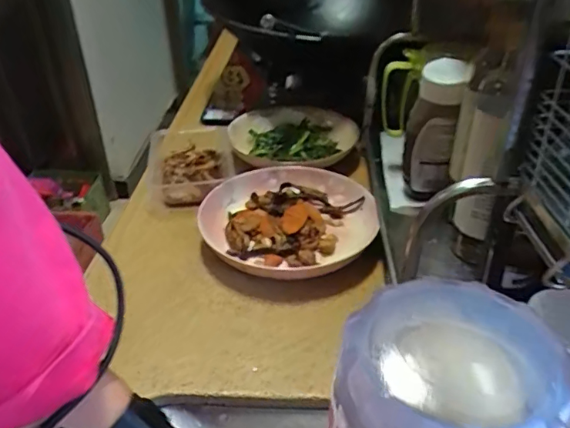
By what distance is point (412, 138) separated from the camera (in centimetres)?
59.6

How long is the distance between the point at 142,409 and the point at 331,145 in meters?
0.53

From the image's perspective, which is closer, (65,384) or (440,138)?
(65,384)

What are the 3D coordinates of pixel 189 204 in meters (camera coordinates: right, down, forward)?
(-0.123, -0.012, 0.673)

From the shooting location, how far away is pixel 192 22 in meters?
2.47

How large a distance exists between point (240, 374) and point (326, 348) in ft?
0.28

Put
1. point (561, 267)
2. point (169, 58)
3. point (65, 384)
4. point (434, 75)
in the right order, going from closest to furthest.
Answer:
1. point (65, 384)
2. point (561, 267)
3. point (434, 75)
4. point (169, 58)

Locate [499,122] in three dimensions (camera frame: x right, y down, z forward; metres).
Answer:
(0.182, -0.078, 0.442)

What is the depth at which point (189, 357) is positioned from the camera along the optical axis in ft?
1.57

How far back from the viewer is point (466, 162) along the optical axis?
21.18 inches

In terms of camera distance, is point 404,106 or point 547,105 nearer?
point 547,105

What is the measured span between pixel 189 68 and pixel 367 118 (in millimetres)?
1787

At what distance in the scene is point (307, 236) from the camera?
601 millimetres

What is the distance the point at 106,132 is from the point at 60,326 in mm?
1785

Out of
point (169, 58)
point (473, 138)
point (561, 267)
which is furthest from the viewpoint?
point (169, 58)

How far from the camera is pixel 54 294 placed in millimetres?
276

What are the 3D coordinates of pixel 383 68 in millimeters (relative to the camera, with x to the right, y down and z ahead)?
(124, -183, 655)

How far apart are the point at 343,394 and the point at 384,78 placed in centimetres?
55.7

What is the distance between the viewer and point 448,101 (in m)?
0.57

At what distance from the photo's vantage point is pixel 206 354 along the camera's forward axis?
1.594 ft

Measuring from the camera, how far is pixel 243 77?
7.866 ft

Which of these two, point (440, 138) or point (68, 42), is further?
point (68, 42)

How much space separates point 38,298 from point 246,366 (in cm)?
25.0
